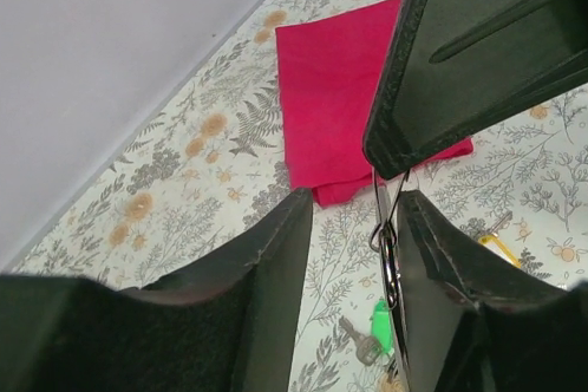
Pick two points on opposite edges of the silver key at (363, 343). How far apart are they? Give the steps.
Actual span ≈ 4.1 cm
Endpoints: (350, 323), (375, 360)
Apparent span = √((375 − 350)² + (360 − 323)²) = 45 px
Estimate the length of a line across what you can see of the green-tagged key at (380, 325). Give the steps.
Actual span ≈ 4.5 cm
Endpoints: (379, 300), (383, 351)
Apparent span = √((383 − 379)² + (351 − 300)²) = 51 px
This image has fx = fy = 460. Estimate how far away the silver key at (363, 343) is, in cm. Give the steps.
Depth = focal length × actual span / apparent span = 460 × 4.1 / 45 = 41.9 cm
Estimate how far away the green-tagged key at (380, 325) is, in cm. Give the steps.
Depth = focal length × actual span / apparent span = 460 × 4.5 / 51 = 40.6 cm
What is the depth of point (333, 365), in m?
0.424
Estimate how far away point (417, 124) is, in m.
0.130
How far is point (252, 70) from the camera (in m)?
0.696
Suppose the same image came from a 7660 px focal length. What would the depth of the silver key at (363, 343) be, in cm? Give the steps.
Depth = focal length × actual span / apparent span = 7660 × 4.1 / 45 = 697.9 cm
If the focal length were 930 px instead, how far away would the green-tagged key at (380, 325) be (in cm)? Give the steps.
Depth = focal length × actual span / apparent span = 930 × 4.5 / 51 = 82.1 cm
